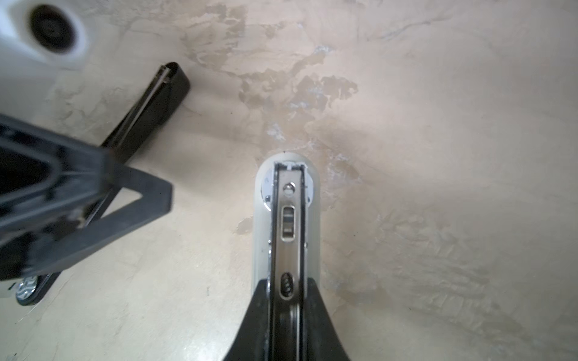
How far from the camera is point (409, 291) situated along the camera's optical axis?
0.14 meters

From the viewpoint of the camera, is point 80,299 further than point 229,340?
Yes

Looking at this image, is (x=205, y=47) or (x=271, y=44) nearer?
(x=271, y=44)

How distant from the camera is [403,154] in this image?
17.2cm

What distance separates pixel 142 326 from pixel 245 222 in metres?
0.12

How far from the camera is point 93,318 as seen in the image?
0.19m

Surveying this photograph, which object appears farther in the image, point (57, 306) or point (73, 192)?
point (57, 306)

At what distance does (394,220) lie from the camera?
6.27 inches

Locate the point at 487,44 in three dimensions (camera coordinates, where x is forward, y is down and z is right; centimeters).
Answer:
(18.2, -11.3, 17.5)

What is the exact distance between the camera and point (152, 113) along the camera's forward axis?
22.6 centimetres

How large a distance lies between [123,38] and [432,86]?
43.8 centimetres

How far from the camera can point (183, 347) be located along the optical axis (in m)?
0.17

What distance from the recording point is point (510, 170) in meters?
0.15

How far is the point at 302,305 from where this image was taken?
76mm

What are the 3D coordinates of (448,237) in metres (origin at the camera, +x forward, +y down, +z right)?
(0.149, 0.038, 0.113)

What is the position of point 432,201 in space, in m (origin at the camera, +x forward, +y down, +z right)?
(0.157, 0.015, 0.109)

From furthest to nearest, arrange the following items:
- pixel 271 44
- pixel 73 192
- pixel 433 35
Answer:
pixel 271 44 > pixel 433 35 > pixel 73 192

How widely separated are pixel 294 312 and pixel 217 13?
0.35 metres

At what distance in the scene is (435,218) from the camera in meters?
0.15

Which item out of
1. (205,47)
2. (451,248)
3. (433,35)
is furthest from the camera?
(205,47)

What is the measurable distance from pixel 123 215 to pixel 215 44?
0.808 feet

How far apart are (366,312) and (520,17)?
271 mm

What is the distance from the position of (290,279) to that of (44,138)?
9.5 cm
